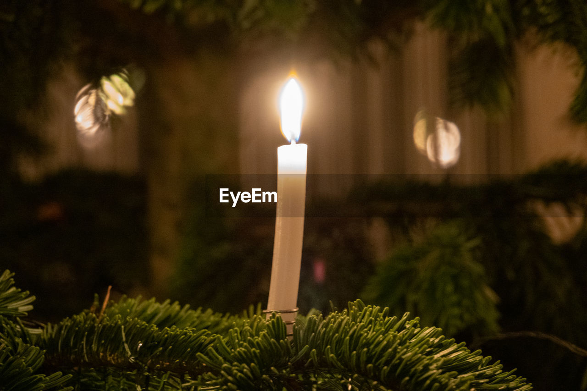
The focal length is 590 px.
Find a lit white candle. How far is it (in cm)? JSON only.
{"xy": [288, 205], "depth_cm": 23.8}
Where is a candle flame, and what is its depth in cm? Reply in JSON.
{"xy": [291, 109], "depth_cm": 26.6}
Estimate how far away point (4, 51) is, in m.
0.338
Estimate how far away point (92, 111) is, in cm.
38.2
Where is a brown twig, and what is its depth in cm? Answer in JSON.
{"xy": [105, 302], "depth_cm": 26.2}
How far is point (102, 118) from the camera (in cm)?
38.7
